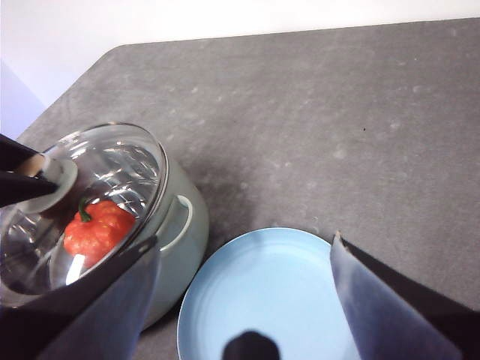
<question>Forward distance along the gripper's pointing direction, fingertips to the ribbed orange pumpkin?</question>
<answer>219 mm</answer>
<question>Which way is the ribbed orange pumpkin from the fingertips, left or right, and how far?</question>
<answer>165 mm to the left</answer>
